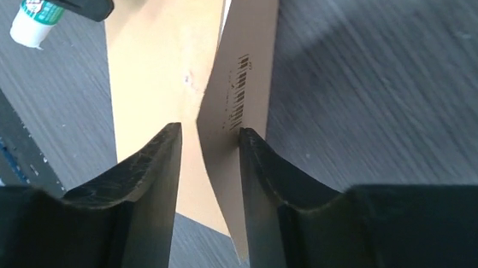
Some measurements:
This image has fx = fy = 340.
- Give the straight-line distance between the glue stick at (38, 15) and the tool tip. [cm] Tell me briefly.
- 10.6 cm.
